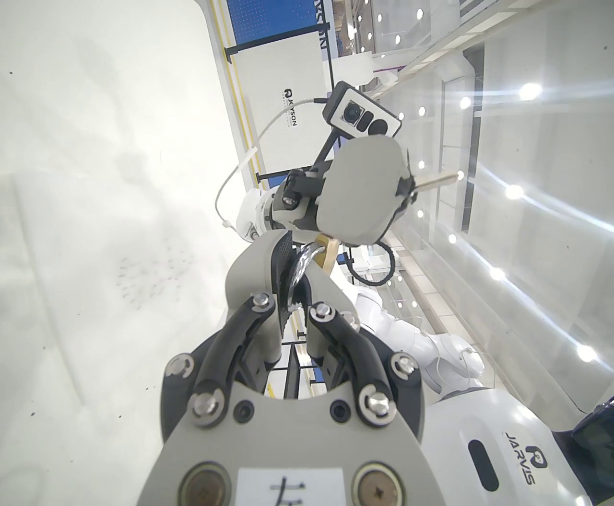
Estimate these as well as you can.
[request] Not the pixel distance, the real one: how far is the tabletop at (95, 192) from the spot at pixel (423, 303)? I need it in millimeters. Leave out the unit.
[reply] 6841
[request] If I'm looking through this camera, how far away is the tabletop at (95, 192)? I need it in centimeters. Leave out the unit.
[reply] 21.6
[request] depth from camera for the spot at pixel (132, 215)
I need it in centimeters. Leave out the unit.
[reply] 25.9
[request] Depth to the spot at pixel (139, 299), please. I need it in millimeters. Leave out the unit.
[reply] 258
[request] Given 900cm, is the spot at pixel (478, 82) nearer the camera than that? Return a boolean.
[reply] True
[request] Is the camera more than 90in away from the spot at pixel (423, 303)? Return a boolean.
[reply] True
